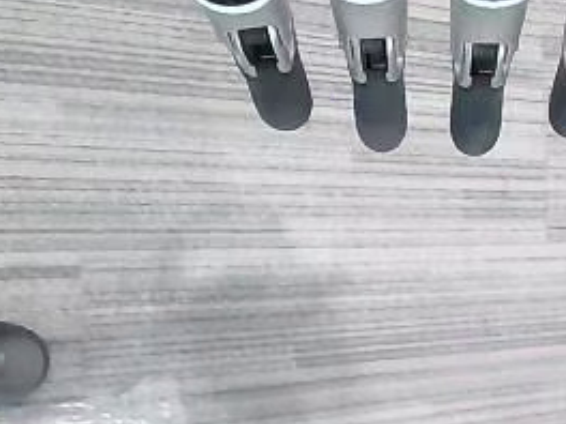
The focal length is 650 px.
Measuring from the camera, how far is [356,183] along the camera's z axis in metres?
0.67

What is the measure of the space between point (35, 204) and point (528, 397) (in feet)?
1.66

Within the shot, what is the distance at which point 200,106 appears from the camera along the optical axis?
0.64 meters

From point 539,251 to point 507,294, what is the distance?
6.6 centimetres

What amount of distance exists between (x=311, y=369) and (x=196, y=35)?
0.32 meters

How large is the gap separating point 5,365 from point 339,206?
0.31m

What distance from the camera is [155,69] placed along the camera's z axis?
642 millimetres

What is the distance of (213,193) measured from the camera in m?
0.64

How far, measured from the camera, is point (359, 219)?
66.0 centimetres

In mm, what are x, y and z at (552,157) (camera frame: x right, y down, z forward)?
(307, -68, 715)

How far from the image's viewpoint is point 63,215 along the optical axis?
612mm

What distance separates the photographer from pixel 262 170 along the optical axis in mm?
648

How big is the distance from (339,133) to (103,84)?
20.7 centimetres

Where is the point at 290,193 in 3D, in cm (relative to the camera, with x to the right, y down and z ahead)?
(1.0, -1.7, 65.0)

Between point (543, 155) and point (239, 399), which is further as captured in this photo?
point (543, 155)

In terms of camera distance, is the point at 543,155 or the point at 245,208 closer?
the point at 245,208

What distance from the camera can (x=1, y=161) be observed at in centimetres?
61.0

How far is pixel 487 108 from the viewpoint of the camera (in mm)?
164

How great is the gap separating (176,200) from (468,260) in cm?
29.5

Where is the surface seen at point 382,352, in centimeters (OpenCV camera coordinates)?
(9.8, 14.0, 64.3)
